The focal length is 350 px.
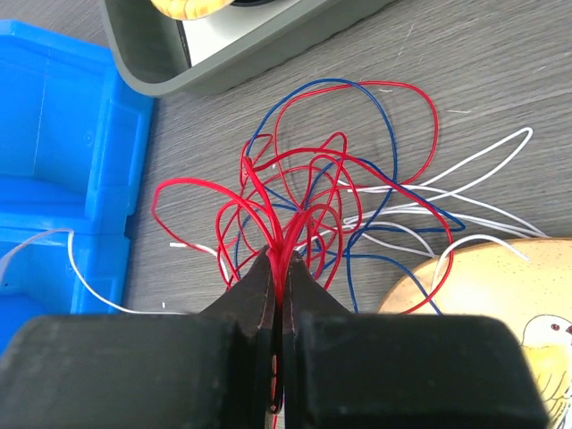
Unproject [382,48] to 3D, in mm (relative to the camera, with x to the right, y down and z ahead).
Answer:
(62, -108, 226)

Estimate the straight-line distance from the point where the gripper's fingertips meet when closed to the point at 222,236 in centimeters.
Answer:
14.8

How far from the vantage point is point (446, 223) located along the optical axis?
0.679 ft

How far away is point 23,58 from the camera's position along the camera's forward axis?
0.335 meters

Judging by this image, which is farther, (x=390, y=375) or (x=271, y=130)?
(x=271, y=130)

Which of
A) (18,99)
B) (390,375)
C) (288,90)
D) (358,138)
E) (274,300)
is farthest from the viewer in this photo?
(18,99)

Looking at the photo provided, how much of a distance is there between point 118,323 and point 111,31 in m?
0.301

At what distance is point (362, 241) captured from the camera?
0.233 meters

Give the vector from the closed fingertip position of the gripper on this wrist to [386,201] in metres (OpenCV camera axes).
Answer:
(0.065, -0.026, 0.071)

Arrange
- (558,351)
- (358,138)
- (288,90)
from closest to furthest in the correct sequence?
(558,351) < (358,138) < (288,90)

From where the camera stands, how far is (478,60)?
0.653ft

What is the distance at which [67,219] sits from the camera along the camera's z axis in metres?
0.282

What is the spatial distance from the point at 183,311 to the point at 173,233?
7.1 cm

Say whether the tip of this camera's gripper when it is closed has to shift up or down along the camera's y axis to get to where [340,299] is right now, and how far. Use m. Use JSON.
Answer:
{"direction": "down", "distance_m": 0.041}

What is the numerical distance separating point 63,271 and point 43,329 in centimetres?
44.7

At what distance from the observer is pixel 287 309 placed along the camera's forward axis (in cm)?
8.1

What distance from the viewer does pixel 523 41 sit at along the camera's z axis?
7.41 inches

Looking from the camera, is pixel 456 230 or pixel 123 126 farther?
pixel 123 126

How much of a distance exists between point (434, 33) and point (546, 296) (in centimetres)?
16.0

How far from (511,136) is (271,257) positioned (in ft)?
0.510

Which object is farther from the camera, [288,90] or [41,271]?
[41,271]

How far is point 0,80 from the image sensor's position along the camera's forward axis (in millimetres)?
391

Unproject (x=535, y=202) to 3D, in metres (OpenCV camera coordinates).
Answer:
(0.133, -0.006, 0.186)

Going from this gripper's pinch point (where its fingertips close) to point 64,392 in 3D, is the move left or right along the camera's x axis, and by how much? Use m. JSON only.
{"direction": "left", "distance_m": 0.016}

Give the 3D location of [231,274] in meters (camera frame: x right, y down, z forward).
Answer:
(-0.046, 0.050, 0.287)

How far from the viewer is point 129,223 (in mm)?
352

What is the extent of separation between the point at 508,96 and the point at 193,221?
0.247 m
